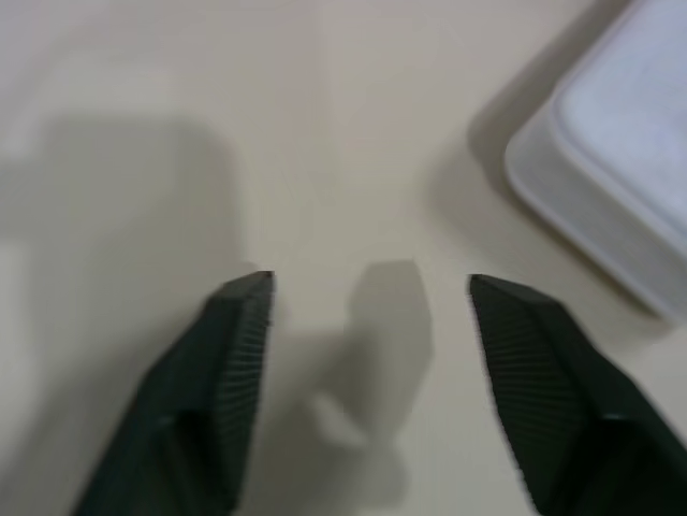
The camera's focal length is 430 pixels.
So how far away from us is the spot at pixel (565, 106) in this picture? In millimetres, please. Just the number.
115

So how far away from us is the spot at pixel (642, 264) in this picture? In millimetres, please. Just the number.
118

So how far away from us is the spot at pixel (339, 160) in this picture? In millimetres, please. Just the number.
130

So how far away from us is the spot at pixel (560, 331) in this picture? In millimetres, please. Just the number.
70

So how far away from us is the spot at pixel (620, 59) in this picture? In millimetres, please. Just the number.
121

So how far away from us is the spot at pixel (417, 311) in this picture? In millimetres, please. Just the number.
119

